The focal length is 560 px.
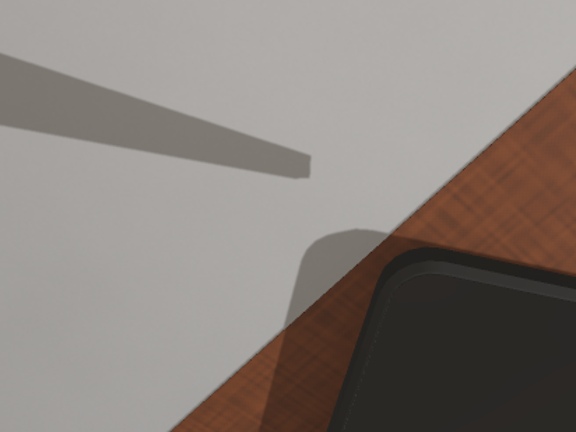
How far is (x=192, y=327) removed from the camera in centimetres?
13.0

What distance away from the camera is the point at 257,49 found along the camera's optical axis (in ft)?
0.32

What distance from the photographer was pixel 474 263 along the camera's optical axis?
0.360 feet

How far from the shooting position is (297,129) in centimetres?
10.4

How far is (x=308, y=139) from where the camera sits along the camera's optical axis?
105 mm

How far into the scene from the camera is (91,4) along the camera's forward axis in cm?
9.6

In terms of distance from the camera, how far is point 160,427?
14.6cm

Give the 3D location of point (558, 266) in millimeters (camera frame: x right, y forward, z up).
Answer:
(58, 114, -11)

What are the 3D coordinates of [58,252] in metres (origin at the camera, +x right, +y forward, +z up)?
(-0.046, 0.122, -0.007)

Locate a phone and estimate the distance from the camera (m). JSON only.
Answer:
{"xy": [544, 404], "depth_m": 0.123}

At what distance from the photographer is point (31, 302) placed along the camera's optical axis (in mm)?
129
